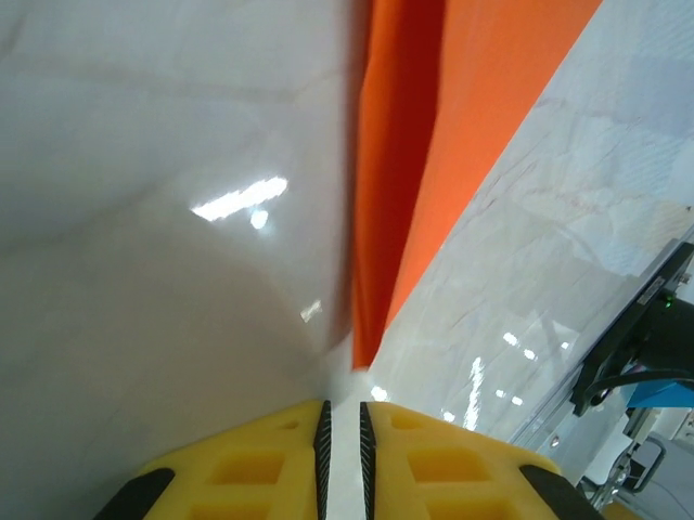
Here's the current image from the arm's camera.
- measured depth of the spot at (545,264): 15.2 cm.
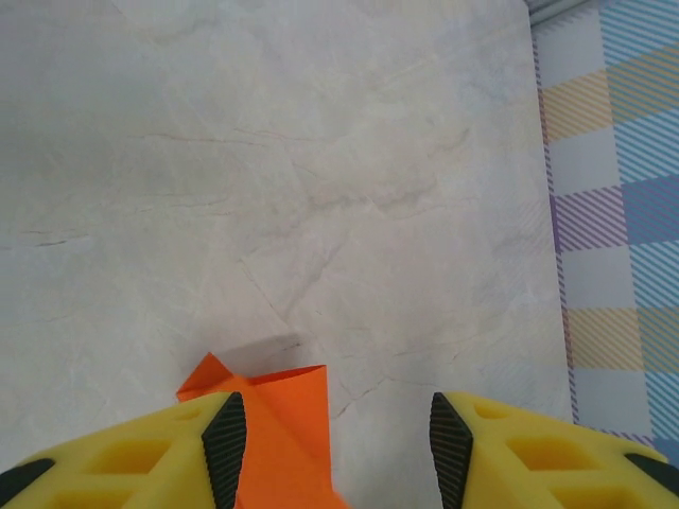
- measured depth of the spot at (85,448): 6.5 cm.
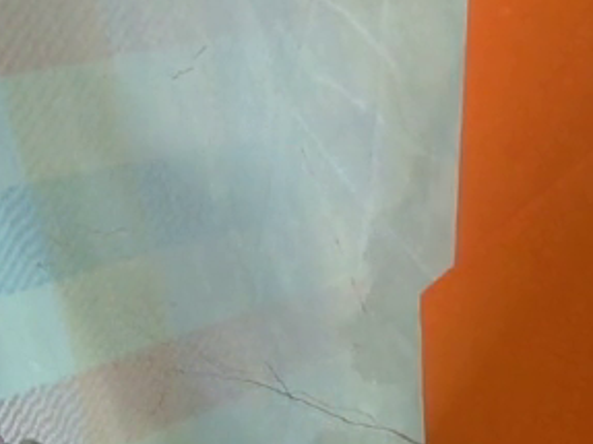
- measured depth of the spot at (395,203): 8.9 cm.
